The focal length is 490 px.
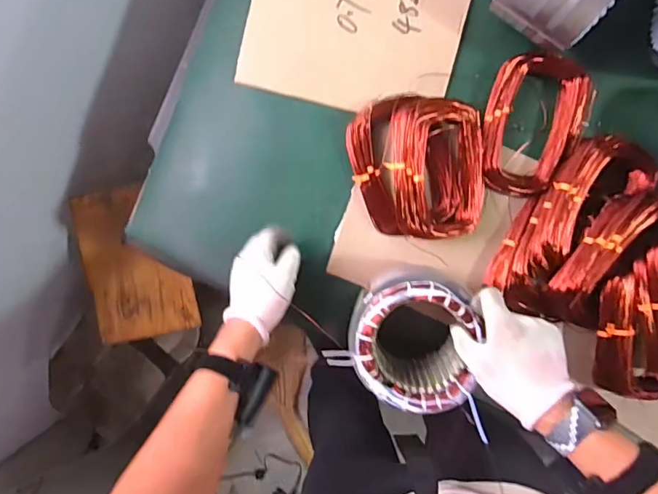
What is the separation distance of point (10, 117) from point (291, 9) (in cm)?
58.1

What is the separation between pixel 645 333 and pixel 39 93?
1.059 meters

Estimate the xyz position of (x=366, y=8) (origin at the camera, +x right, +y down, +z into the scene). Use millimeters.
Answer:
(51, -323, 657)

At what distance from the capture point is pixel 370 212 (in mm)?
673

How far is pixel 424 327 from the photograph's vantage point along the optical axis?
0.806 meters

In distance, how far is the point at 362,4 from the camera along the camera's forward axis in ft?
2.155

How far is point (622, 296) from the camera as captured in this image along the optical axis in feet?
2.054

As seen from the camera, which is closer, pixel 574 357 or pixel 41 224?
pixel 574 357

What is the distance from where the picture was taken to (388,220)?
0.664 metres

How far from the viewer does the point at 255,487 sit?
1.542 metres

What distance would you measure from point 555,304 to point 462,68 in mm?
339

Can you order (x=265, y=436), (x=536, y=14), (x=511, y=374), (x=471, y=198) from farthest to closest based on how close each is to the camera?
(x=265, y=436)
(x=471, y=198)
(x=536, y=14)
(x=511, y=374)

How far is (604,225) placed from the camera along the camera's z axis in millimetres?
605

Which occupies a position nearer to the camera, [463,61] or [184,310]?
[463,61]

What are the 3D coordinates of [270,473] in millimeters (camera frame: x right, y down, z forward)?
(-185, 704, 1537)

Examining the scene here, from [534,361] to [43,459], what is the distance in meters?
1.303

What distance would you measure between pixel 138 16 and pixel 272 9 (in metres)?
0.506

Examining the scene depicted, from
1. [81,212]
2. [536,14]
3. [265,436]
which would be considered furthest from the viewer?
[265,436]

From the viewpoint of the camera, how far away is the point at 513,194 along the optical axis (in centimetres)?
65.8

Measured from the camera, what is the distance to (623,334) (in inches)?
24.57

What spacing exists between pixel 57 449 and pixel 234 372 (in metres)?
1.070

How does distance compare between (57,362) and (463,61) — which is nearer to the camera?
(463,61)

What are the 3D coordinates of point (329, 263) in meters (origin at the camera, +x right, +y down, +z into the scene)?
(-0.001, 0.023, 0.686)
